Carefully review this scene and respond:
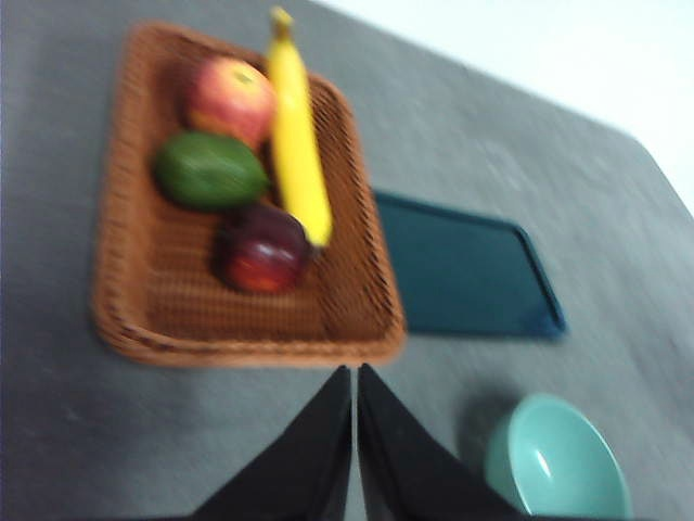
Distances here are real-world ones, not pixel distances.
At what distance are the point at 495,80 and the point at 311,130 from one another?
53.1 centimetres

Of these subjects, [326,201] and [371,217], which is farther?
[326,201]

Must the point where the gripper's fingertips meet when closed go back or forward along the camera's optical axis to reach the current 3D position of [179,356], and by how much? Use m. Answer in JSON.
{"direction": "forward", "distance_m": 0.141}

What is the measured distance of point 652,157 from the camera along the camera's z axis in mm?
1068

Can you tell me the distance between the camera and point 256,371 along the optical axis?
0.340 m

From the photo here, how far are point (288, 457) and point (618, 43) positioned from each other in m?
0.977

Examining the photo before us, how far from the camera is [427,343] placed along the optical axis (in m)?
0.437

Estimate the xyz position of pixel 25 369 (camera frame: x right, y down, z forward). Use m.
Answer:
(-0.182, 0.060, 0.273)

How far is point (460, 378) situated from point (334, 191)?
19.8 cm

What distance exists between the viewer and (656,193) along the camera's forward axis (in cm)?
95.1

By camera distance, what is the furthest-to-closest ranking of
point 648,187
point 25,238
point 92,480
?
1. point 648,187
2. point 25,238
3. point 92,480

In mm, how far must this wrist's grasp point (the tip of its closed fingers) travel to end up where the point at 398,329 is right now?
224

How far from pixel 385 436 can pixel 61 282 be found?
291 millimetres

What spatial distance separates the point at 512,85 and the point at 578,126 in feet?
0.547

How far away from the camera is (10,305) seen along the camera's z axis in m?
0.286

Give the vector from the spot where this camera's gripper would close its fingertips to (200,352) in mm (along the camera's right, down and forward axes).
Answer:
(-86, 20, 146)

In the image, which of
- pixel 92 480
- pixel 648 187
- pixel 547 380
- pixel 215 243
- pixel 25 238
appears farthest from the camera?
pixel 648 187

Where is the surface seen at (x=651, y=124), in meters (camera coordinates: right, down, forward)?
(0.607, -0.280, 1.015)

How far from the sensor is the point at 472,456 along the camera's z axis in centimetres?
39.5

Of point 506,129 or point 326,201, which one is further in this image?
point 506,129

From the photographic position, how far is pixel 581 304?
0.600 m

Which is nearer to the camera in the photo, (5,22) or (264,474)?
(264,474)

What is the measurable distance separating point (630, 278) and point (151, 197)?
648 millimetres

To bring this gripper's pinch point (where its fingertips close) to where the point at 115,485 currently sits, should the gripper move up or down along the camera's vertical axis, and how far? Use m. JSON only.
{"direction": "down", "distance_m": 0.091}

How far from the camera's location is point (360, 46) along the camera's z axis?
2.211ft

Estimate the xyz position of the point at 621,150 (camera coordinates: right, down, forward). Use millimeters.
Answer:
(534, -222, 991)

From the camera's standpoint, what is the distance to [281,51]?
0.434m
